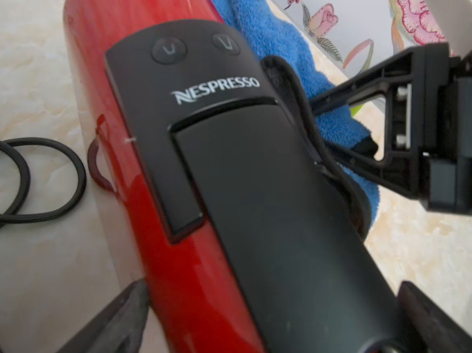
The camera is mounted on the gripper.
<question>where's the blue cloth @ (273,35) from the tool tip, lateral vertical and depth
Give it in centimetres. Reply in plain English.</question>
<answer>To get to the blue cloth @ (273,35): 0.0 centimeters left, 7.0 centimeters up and 9.9 centimeters forward.</answer>
